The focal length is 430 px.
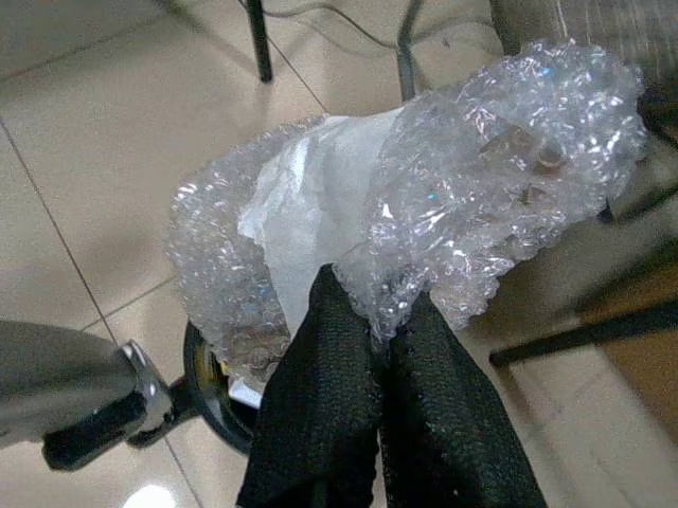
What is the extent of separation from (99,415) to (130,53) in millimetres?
779

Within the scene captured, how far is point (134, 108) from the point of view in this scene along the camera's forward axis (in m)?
0.83

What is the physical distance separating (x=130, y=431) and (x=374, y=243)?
376 millimetres

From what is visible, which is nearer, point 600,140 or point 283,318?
point 600,140

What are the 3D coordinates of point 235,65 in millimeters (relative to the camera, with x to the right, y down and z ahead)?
(-206, -370, 862)

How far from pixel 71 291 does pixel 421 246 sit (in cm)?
76.9

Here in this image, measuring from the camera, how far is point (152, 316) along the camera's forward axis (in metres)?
0.69

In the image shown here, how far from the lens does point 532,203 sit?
0.09 meters

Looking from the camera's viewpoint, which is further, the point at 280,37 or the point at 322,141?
the point at 280,37

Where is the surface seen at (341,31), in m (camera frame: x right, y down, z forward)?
(0.008, -0.459, 0.901)

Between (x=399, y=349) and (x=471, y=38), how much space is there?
1.00m

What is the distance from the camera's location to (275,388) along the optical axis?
64 mm

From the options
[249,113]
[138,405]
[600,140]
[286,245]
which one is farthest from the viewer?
[249,113]

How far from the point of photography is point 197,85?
845mm

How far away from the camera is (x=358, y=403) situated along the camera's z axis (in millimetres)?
59

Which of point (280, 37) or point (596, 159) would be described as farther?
point (280, 37)

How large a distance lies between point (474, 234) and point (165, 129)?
0.84 m

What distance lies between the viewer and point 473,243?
0.09 meters

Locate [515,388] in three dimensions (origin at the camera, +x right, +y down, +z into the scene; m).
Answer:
(0.284, 0.225, 0.683)

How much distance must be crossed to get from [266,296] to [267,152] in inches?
2.03

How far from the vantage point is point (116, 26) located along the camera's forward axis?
89.3cm

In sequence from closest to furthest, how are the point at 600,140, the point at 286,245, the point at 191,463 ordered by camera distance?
1. the point at 600,140
2. the point at 286,245
3. the point at 191,463

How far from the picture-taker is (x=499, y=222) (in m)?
0.09
